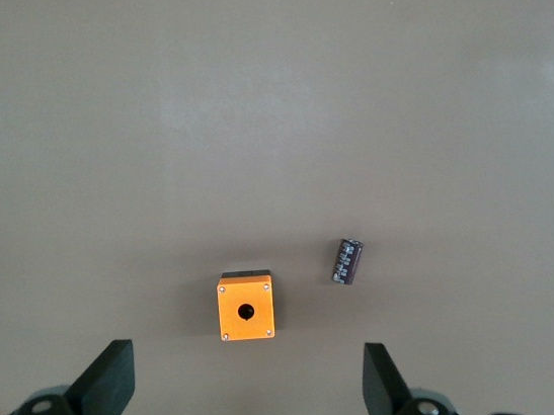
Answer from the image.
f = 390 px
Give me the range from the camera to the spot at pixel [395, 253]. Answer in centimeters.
58.1
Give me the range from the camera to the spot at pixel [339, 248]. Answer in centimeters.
57.5
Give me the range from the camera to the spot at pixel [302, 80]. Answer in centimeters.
54.9
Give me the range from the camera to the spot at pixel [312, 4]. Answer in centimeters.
53.8
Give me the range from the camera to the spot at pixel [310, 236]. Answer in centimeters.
57.4
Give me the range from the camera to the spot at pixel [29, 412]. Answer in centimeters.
10.8
